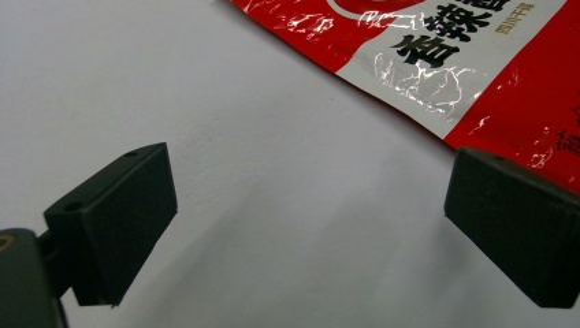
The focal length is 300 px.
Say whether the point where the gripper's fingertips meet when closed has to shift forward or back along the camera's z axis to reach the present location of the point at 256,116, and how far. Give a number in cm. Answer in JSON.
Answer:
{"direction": "forward", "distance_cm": 3.3}

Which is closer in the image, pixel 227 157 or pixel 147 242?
pixel 147 242

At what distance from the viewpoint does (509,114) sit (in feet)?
0.414

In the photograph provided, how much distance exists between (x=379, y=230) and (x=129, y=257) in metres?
0.087

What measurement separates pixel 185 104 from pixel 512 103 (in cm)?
15.1

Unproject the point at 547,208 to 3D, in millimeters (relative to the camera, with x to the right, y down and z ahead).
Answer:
(54, 9, 62)

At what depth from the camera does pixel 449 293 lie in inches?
4.17

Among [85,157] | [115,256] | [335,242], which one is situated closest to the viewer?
[115,256]

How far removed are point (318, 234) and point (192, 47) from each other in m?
0.126

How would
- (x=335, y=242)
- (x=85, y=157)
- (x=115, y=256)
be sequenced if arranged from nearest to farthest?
(x=115, y=256) < (x=335, y=242) < (x=85, y=157)

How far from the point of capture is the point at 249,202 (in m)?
0.126

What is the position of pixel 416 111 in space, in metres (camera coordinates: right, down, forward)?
(0.058, -0.024, 0.137)

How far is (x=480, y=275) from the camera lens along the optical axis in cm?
10.7

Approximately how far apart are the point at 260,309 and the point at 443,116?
0.370 ft

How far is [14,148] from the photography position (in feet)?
0.486

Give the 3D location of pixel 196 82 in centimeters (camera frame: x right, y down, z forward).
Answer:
(-5.0, -4.3, 15.6)

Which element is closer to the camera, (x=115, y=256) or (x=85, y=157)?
(x=115, y=256)

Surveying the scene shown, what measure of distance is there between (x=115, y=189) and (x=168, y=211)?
0.023m

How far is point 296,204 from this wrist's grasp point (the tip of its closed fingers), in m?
0.021

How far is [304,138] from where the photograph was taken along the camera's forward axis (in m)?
0.137

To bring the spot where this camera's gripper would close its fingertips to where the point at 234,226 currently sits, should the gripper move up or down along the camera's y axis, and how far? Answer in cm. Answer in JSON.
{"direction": "down", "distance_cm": 2.4}

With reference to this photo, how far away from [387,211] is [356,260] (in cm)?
2.4

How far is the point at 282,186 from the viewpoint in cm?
12.8

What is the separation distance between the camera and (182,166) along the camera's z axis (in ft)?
0.447

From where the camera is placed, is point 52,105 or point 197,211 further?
point 52,105

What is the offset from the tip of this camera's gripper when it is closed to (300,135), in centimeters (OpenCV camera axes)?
(-0.5, -1.5, 2.6)

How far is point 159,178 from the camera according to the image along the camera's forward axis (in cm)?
8.4
